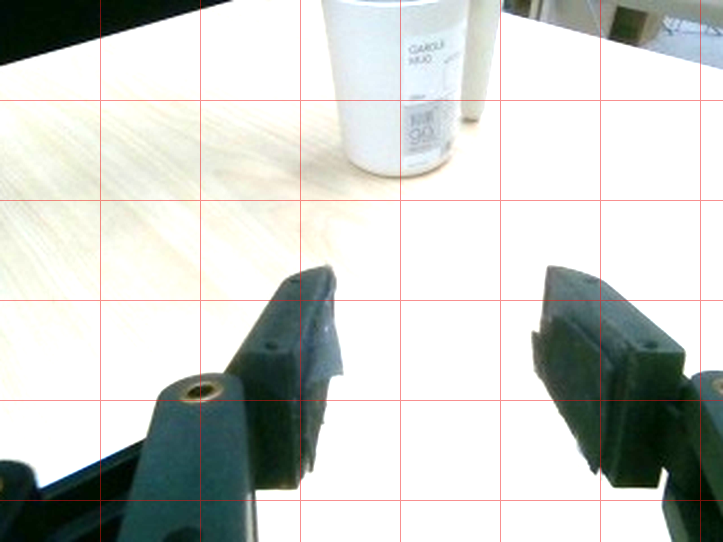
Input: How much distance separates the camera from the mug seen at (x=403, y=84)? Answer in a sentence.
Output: From where the picture was taken, the mug seen at (x=403, y=84) is about 9.6 in away.
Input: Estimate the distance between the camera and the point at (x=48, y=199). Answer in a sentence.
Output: The point at (x=48, y=199) is at a depth of 11.5 in.
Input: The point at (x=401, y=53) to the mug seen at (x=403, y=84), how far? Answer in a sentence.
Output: Between the point at (x=401, y=53) and the mug seen at (x=403, y=84), the distance is 0.6 in.
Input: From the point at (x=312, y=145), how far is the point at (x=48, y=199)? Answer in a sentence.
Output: The straight-line distance between the point at (x=312, y=145) and the point at (x=48, y=199) is 6.1 in.
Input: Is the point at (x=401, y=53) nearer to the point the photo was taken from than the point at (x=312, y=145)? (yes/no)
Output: Yes.
